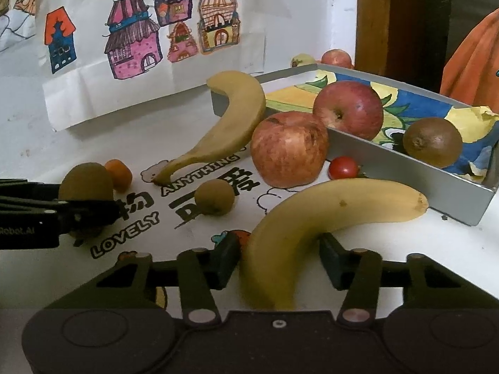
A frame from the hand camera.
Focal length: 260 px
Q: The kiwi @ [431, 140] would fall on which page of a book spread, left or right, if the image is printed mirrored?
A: left
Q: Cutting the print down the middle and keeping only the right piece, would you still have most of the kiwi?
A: yes
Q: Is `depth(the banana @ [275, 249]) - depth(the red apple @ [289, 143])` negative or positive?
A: negative
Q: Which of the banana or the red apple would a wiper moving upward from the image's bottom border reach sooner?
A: the banana
